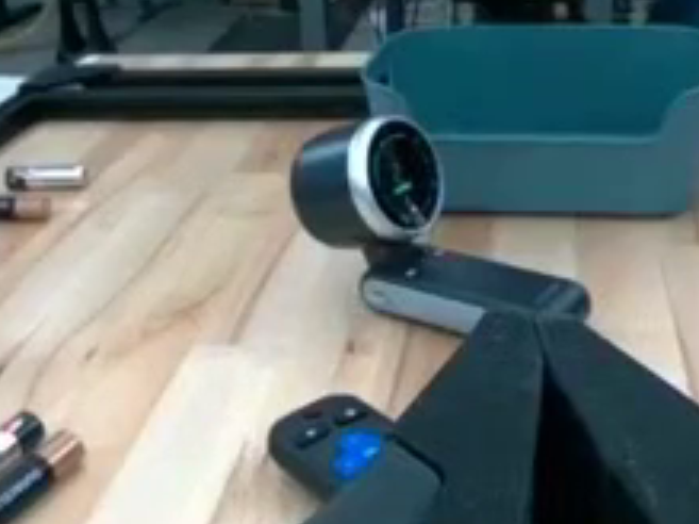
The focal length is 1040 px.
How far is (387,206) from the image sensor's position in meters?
0.47

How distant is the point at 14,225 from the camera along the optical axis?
0.62m

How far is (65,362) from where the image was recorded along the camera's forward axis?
47.8 centimetres

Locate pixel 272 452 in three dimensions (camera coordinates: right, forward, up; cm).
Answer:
(-2.6, 38.3, -6.8)

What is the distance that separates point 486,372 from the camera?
0.09m

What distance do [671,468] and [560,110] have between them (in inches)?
24.43

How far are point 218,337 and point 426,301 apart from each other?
0.10 m

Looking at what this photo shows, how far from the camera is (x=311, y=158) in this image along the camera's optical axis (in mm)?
483

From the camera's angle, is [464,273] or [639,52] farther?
[639,52]

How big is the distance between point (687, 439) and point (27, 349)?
1.487ft

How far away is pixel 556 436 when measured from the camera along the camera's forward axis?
8.6cm

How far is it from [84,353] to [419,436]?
1.405 ft

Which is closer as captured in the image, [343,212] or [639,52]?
[343,212]

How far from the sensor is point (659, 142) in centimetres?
53.4

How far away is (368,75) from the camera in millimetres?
597

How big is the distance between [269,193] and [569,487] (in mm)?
565

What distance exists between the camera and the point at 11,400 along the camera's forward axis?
17.88 inches

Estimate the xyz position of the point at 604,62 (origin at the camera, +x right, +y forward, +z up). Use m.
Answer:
(0.166, 0.651, 0.129)

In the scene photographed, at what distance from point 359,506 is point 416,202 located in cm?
41.9

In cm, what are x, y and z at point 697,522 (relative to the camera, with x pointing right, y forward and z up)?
(2.2, 6.3, -1.6)
